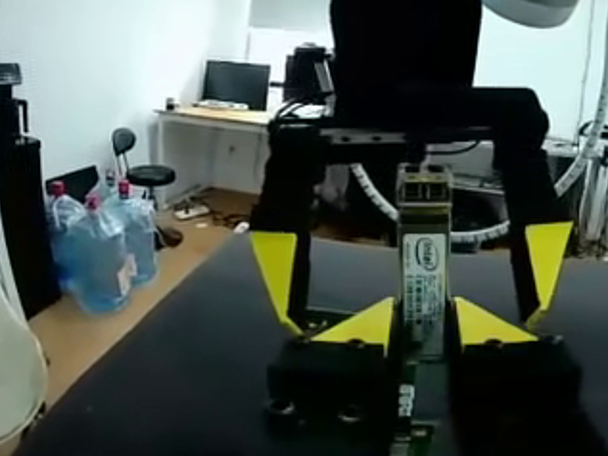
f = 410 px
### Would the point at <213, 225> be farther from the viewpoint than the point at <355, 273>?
yes

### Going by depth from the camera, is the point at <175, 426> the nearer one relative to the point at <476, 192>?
yes

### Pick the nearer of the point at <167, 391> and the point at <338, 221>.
the point at <167, 391>

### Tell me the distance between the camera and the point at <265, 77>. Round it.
3.0 metres

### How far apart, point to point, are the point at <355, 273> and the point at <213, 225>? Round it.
2.3 metres

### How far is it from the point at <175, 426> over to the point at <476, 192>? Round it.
2.6 metres

